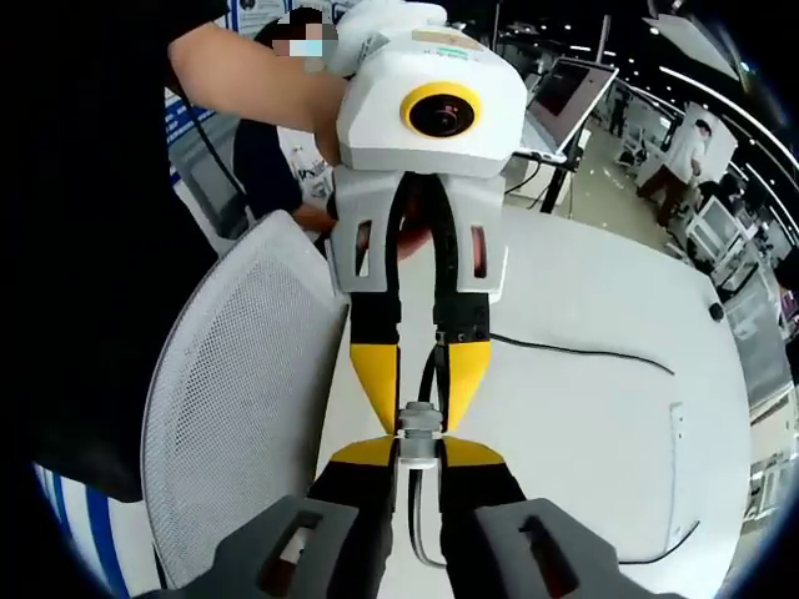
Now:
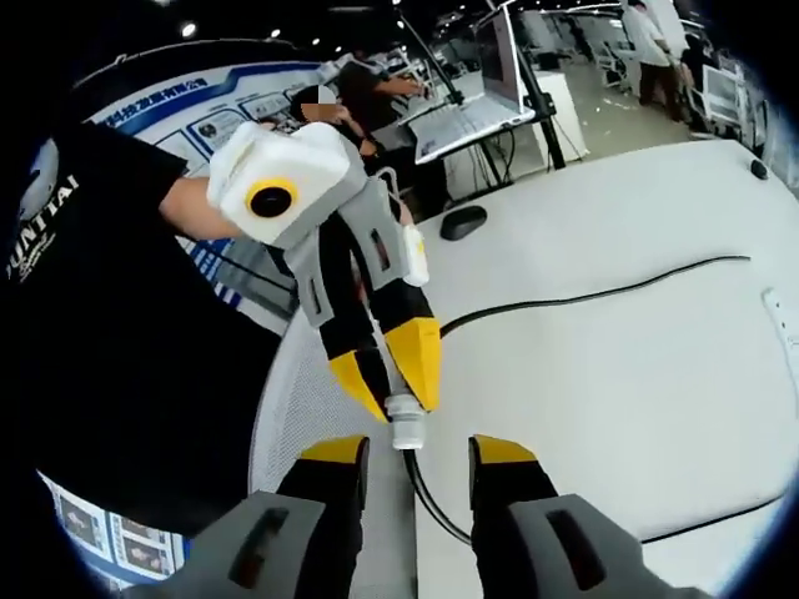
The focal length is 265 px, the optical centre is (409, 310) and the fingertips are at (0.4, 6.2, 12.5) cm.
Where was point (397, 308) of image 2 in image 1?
[473, 324]
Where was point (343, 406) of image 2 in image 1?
[261, 359]
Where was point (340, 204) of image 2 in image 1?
[459, 173]
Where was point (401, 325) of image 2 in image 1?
[471, 342]
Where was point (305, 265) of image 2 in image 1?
[363, 201]
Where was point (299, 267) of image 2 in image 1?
[351, 198]
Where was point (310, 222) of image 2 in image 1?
[415, 164]
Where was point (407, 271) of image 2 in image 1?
[496, 289]
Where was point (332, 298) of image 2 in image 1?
[387, 267]
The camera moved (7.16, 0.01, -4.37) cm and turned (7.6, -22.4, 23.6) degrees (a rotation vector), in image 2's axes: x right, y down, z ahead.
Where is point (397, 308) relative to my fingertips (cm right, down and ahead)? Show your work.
Match in image 1: (473, 324)
Lens distortion: small
Corrected for the turn = (473, 324) rotated by (-7.6, 22.4, -23.6) degrees = (608, 308)
Shift in x = 608 - 397 = 211 px
Pixels from centre = 608 - 409 = 199 px
Depth = (focal length * move right - pixels from centre * move ahead) / shift = (265 * 7.16 - 199 * (-4.37)) / 211 = (1897.4 - (-869.63)) / 211 = 2767.03 / 211 = 13.1 cm
Right of the camera = (x - centre x) * depth / focal length = (397 - 409) * 13.1 / 265 = -0.6 cm
Down from the camera = (y - centre y) * depth / focal length = (308 - 310) * 13.1 / 265 = -0.1 cm
Offset = (right, down, depth) - fingertips = (-0.6, -0.1, 13.1) - (0.4, 6.2, 12.5) = (-1.0, -6.3, 0.6) cm
Is that point where the fingertips would close? no
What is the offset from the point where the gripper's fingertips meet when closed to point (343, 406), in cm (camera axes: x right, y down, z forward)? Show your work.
Match in image 1: (261, 359)
Lens distortion: too large to triangulate
Depth by eye: about 32.2 cm
Right of the camera: about -8.5 cm
Down from the camera: about 12.5 cm
Offset = (right, down, depth) - fingertips = (-8.5, 12.5, 32.2) - (0.4, 6.2, 12.5) = (-8.9, 6.3, 19.7) cm
Is that point where the fingertips would close? no
